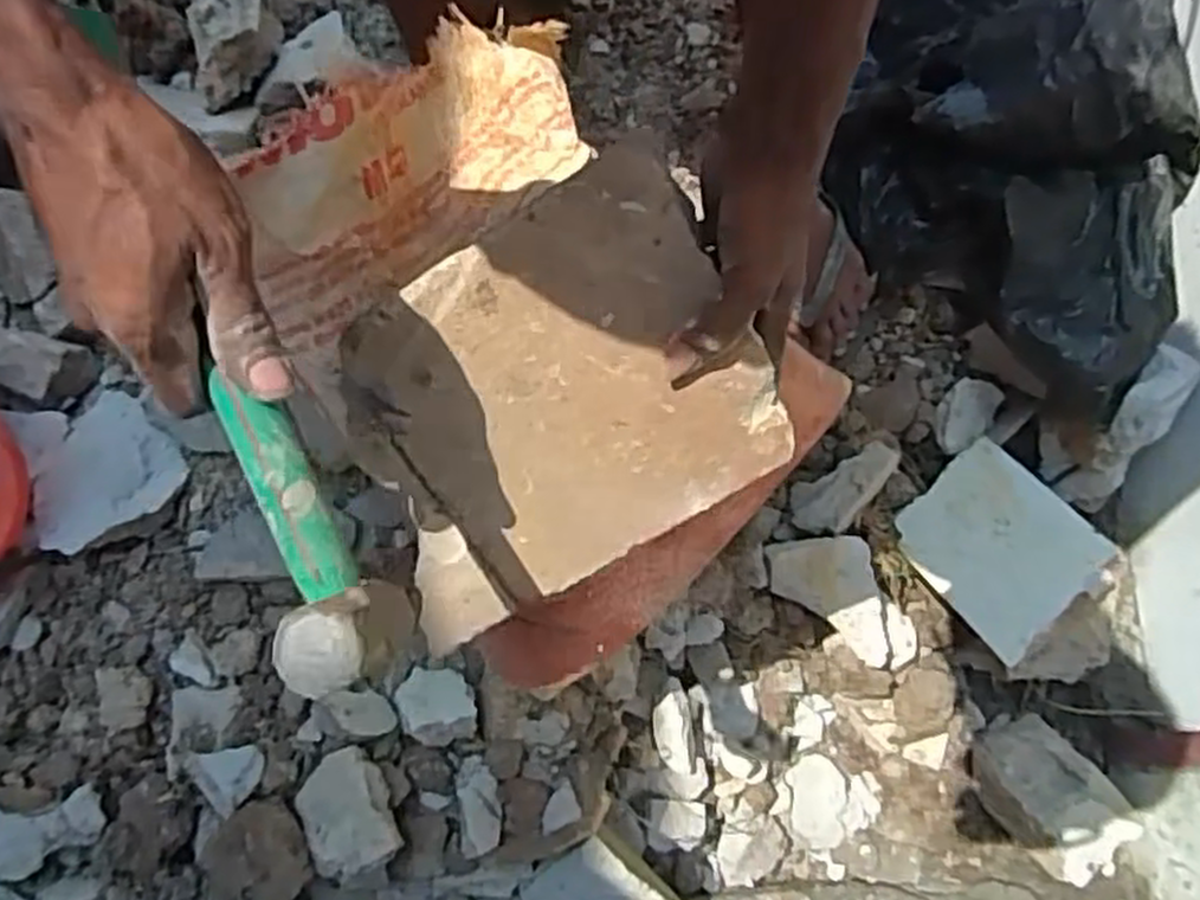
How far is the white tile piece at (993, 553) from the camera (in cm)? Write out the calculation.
Endpoints: (962, 453), (1095, 596)
Physical size ~ 18.0 cm
Size in the image = sqrt((1095 - 962)**2 + (596 - 453)**2) = 195 px
Focal length ~ 930 px
Depth = focal length * physical size / size in the image = 930 * 18.0 / 195 = 85.8 cm
